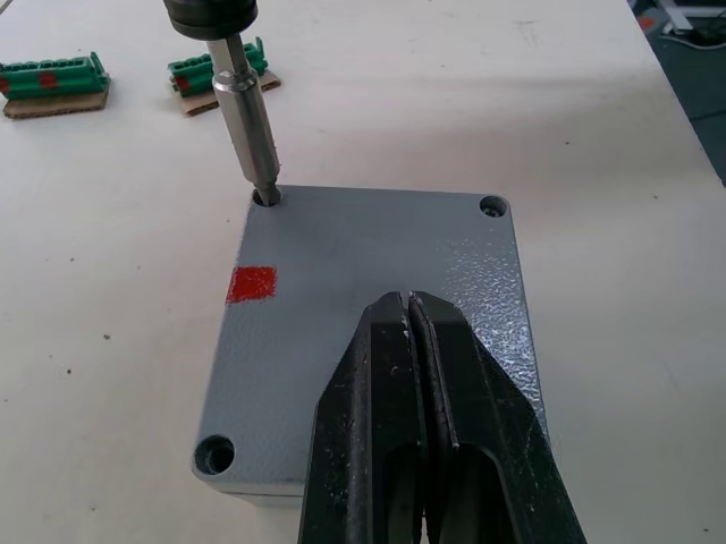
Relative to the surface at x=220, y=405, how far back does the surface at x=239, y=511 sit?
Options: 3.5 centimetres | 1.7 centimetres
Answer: 3.5 centimetres
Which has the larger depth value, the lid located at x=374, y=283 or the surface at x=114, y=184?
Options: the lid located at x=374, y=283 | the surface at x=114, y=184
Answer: the surface at x=114, y=184
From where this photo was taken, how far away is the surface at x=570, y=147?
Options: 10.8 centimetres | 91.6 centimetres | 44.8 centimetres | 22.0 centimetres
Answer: 22.0 centimetres
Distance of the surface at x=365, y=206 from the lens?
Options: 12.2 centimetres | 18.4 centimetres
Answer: 12.2 centimetres
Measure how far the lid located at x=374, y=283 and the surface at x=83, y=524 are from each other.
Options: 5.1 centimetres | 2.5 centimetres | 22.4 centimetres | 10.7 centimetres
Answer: 10.7 centimetres
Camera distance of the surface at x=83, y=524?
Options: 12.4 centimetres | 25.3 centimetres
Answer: 12.4 centimetres
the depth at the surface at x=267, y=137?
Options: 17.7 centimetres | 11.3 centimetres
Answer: 11.3 centimetres
